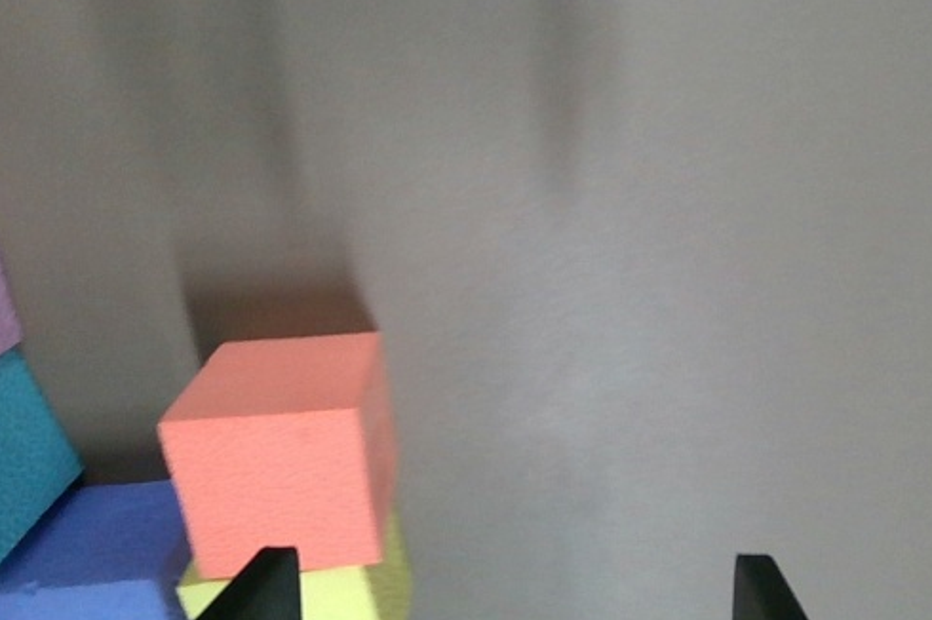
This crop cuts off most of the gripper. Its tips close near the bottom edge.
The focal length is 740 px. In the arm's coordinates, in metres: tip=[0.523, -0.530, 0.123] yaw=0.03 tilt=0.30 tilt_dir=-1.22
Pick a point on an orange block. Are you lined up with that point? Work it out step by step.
Orange block: at (278, 438)
Going straight down, the gripper lands at: (504, 350)
Offset right in the picture ≈ -0.071 m
Offset up in the picture ≈ 0.001 m
Picture right, in the arm's axes = (cos(yaw), sin(yaw)) = (cos(0.03), sin(0.03)) = (1.000, 0.030)
Picture up, in the arm's axes = (-sin(yaw), cos(yaw)) = (-0.030, 1.000)
Move = offset right × picture right + offset up × picture up = -0.071 × (1.000, 0.030) + 0.001 × (-0.030, 1.000) = (-0.071, -0.001) m
New position = tip + move = (0.523, -0.530) + (-0.071, -0.001) = (0.452, -0.531) m
Length of the move = √((-0.071)² + (-0.001)²) = 0.071 m
Lined up (within 0.02 m)? 0.071 ≥ 0.02, so no
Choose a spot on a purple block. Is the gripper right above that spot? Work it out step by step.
Purple block: at (88, 581)
Going straight down, the gripper lands at: (504, 350)
Offset right in the picture ≈ -0.144 m
Offset up in the picture ≈ -0.053 m
Picture right, in the arm's axes = (cos(yaw), sin(yaw)) = (cos(0.03), sin(0.03)) = (1.000, 0.030)
Picture up, in the arm's axes = (-sin(yaw), cos(yaw)) = (-0.030, 1.000)
Move = offset right × picture right + offset up × picture up = -0.144 × (1.000, 0.030) + (-0.053) × (-0.030, 1.000) = (-0.142, -0.057) m
New position = tip + move = (0.523, -0.530) + (-0.142, -0.057) = (0.381, -0.587) m
Length of the move = √((-0.142)² + (-0.057)²) = 0.153 m
Lined up (within 0.02 m)? 0.153 ≥ 0.02, so no
